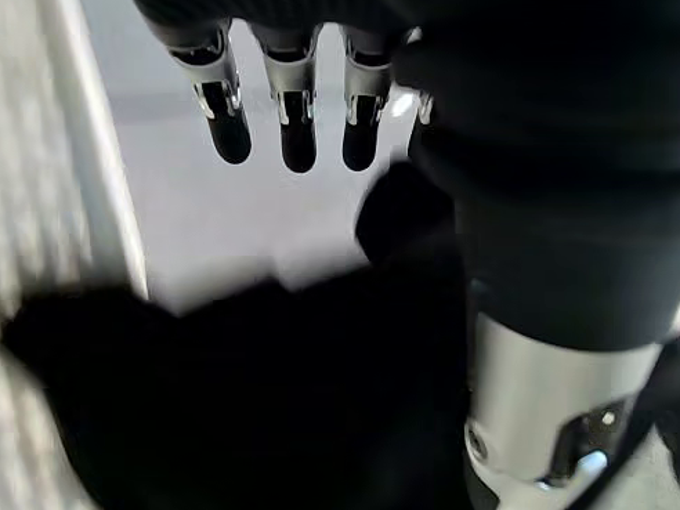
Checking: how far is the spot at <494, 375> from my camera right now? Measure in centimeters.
8.8

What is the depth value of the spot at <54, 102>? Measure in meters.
0.196

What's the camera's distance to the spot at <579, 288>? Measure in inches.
2.7

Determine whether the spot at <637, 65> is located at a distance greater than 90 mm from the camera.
no

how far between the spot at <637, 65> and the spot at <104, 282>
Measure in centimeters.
20.8

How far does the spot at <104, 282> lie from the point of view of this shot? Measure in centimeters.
19.9

